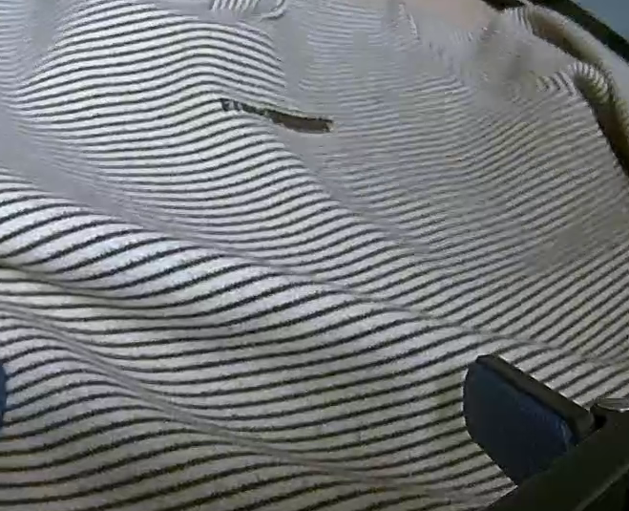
Figure out whether point [300, 97] or point [455, 80] is nearer the camera. Point [300, 97] sits closer.
Tell me how far into the scene point [510, 235] sits, measured from the camera. (in centimetres) I'd say 23.3 cm.
From this vantage point, how far off is point [120, 241] (centimetres)? It's about 16.1 cm away.
What's the camera depth reading for point [170, 154] (centimetres)? Depth: 18.8 cm.
What's the 3D distance point [455, 80] to point [581, 357] (centimetres)? About 14.1 cm.
Say the depth of point [581, 357]. (in centimetres) 20.8 cm.
what's the real distance point [170, 154] to point [95, 337]
(in centimetres) Roughly 5.9 cm in a straight line.
